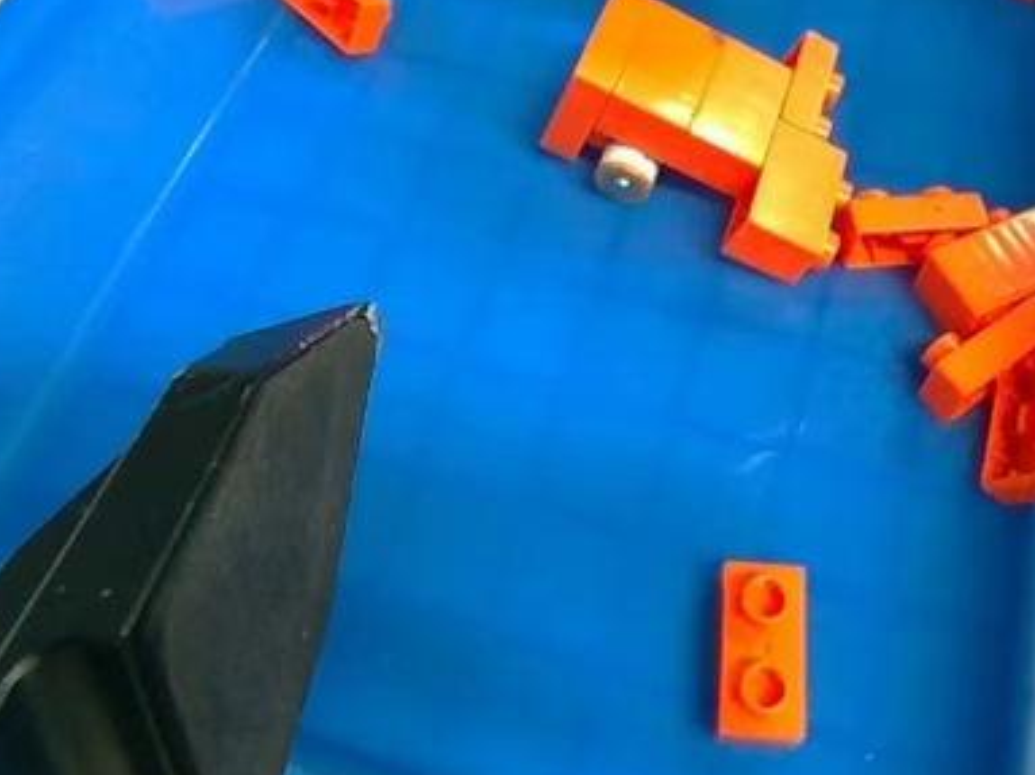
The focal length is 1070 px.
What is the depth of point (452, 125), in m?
0.251
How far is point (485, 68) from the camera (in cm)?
26.1
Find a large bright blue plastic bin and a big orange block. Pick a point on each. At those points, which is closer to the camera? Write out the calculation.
Large bright blue plastic bin: at (147, 171), depth ≈ 22.7 cm
Big orange block: at (760, 595), depth ≈ 19.0 cm
Comparison: 19.0 < 22.7
Closer: big orange block
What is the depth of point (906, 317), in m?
0.231
